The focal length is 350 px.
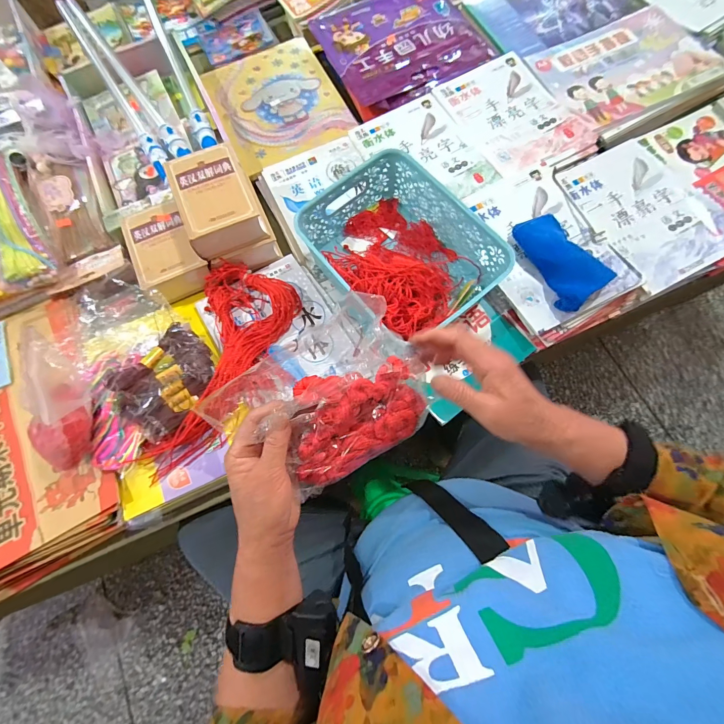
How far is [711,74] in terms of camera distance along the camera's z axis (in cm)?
63.6

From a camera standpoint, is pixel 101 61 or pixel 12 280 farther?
pixel 101 61

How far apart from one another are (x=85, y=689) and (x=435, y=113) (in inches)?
62.88

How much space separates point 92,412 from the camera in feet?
1.517

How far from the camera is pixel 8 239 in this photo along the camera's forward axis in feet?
1.784

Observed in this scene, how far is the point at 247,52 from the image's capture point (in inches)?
28.70

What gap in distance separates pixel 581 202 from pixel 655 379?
78.1cm

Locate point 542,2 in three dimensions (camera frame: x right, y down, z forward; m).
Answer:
(0.374, -0.749, 0.722)

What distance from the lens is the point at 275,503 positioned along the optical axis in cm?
30.2

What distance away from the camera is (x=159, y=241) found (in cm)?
53.9

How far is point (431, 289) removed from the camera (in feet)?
1.728

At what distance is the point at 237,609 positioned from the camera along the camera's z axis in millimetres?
306

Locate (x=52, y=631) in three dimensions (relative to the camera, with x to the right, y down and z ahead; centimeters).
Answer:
(-83.8, 72.8, 92.8)

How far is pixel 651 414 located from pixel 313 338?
1078mm

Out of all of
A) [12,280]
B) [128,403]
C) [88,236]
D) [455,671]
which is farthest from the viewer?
[88,236]

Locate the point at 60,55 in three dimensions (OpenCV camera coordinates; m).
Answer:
(-0.698, -0.709, 0.760)

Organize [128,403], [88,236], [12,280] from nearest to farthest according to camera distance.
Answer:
1. [128,403]
2. [12,280]
3. [88,236]

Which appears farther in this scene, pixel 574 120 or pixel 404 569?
pixel 574 120

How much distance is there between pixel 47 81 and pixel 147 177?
0.380m

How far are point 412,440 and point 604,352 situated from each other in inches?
26.02

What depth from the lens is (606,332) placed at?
1115 millimetres

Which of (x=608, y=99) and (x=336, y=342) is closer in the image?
(x=336, y=342)

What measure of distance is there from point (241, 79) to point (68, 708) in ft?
5.177
